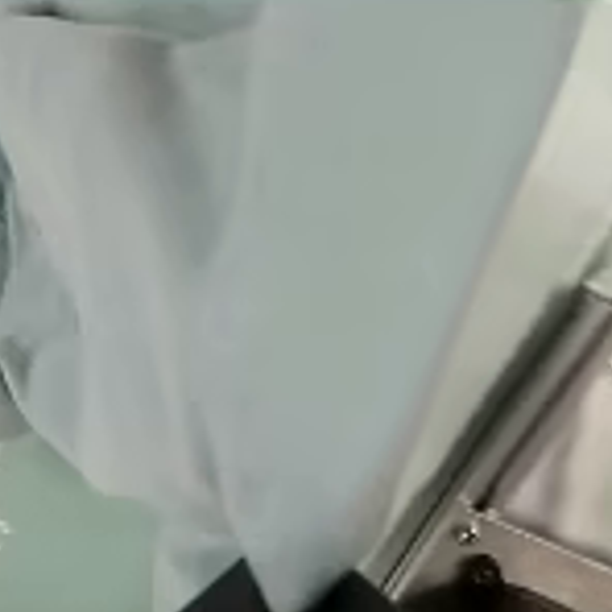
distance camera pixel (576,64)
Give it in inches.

14.1

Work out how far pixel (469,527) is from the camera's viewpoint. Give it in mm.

431

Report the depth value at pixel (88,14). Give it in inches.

14.0

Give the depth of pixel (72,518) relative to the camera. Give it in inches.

17.2

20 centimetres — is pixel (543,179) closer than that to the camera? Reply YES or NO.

NO

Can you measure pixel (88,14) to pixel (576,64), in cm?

17.9

